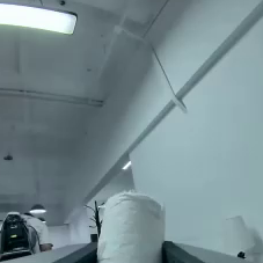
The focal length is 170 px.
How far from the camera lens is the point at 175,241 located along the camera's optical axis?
1.292 m

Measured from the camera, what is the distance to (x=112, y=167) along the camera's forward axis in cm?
258.4

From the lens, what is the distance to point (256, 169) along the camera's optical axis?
0.839m

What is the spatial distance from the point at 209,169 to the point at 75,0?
2.133 m

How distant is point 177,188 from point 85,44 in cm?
218.2

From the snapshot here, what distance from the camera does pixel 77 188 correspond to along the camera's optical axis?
15.269 ft

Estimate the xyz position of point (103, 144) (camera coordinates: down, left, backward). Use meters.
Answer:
(0.216, 0.483, -2.997)

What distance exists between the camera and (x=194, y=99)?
136.0cm

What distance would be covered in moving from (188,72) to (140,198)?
1.441 m

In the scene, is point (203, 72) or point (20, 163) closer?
point (203, 72)

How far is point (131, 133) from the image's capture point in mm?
2121

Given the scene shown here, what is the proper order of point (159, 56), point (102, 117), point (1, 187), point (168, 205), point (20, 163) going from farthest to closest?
point (1, 187), point (20, 163), point (102, 117), point (159, 56), point (168, 205)

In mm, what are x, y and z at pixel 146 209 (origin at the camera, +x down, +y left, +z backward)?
(45, -9, -95)

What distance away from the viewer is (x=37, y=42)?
211.2 cm

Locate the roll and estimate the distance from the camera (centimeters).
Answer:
(131, 253), 7.8 centimeters

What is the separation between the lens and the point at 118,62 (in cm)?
250.3

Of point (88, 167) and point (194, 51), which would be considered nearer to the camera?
point (194, 51)

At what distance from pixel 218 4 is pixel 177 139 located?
44.50 inches
